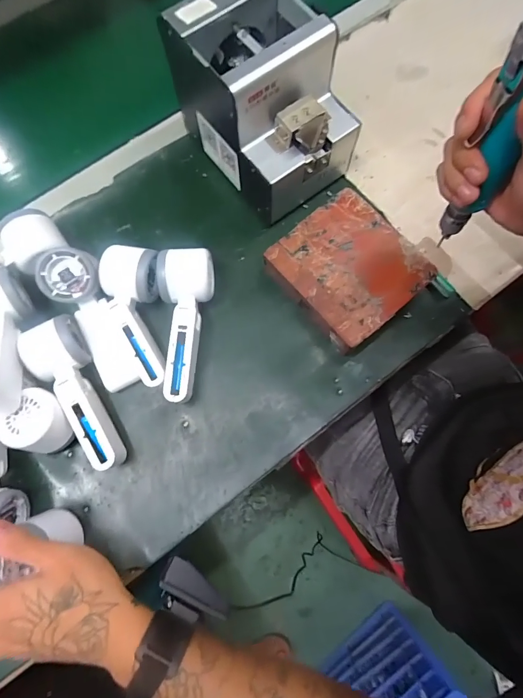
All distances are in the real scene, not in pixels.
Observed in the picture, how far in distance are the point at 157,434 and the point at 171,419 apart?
2.3 centimetres

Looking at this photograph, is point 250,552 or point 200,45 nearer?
point 200,45

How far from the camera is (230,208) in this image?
481mm

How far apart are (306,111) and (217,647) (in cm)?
49.6

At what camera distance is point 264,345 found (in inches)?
16.81

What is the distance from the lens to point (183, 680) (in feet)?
0.92

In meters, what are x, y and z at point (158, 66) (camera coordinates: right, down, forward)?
(-0.217, -0.592, 0.784)

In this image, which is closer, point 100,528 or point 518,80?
point 518,80

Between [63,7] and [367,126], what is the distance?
19.97 inches

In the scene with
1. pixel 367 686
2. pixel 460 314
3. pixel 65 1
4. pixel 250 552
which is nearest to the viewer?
pixel 460 314

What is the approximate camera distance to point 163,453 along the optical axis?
40.1cm

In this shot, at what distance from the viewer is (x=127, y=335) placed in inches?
15.33

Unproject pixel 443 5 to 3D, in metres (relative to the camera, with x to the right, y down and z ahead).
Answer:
(0.264, -0.498, 0.542)

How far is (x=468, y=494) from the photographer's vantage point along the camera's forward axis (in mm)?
314

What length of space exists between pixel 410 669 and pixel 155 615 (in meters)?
0.66

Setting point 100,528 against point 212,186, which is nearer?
point 100,528

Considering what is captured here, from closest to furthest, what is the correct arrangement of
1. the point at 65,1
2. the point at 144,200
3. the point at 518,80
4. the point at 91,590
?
1. the point at 518,80
2. the point at 91,590
3. the point at 144,200
4. the point at 65,1

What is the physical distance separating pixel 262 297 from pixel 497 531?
302mm

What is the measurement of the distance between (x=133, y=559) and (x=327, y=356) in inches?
11.29

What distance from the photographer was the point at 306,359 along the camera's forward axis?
1.383 feet

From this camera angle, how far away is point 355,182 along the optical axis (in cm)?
47.2

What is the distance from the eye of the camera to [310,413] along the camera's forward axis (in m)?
0.40

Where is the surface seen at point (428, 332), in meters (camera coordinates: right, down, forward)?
(0.191, -0.019, 0.426)
